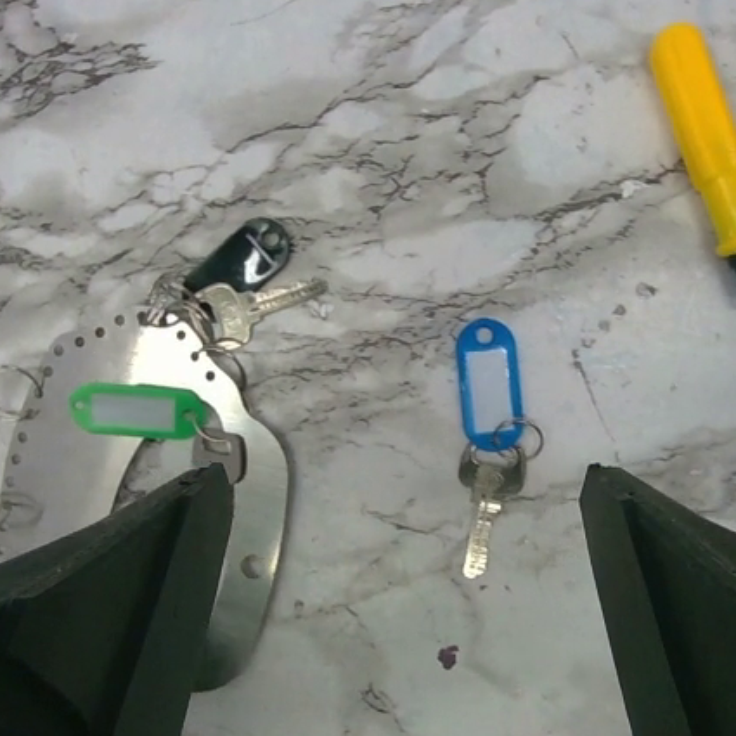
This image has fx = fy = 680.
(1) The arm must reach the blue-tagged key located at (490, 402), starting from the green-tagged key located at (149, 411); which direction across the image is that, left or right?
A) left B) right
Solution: B
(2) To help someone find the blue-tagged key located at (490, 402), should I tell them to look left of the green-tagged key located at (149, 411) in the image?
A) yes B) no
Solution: B
